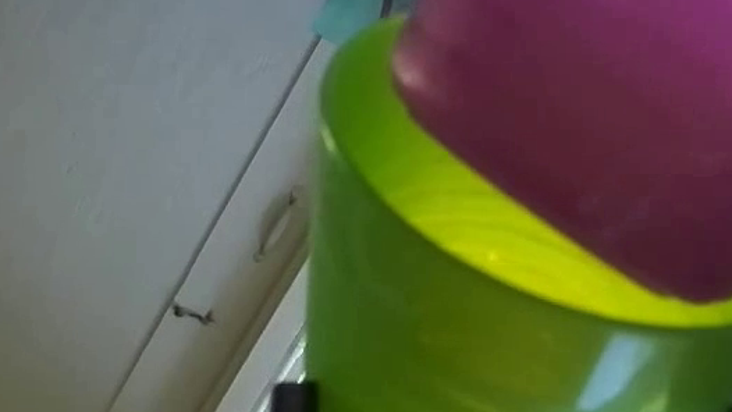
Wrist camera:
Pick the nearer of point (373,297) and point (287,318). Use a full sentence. Comparing point (373,297) with point (287,318), the nearer to the camera is point (373,297).
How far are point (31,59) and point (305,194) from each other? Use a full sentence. Measured point to point, point (31,59) and point (305,194) are 0.41 m apart.
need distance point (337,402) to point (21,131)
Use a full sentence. Point (337,402) and point (21,131) sit about 1.35 m from each other.
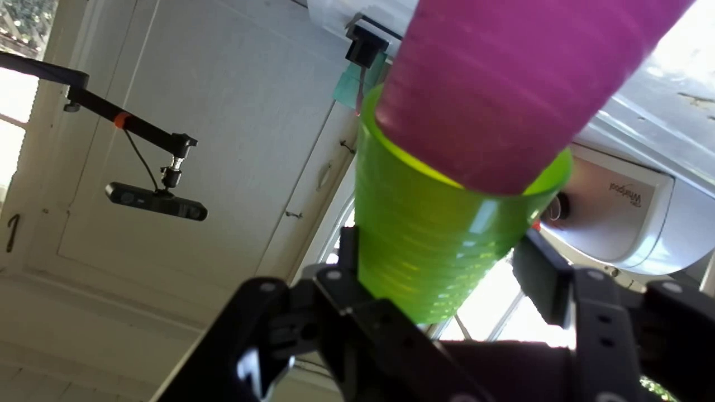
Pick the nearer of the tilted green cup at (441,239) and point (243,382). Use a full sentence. Comparing the tilted green cup at (441,239) with point (243,382), the nearer to the camera is point (243,382).
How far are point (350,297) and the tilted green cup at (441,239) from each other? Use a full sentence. Measured point to point, point (350,297) and the tilted green cup at (441,239) are 0.04 m apart.
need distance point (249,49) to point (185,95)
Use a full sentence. Point (249,49) and point (185,95) sit about 0.26 m from each other.
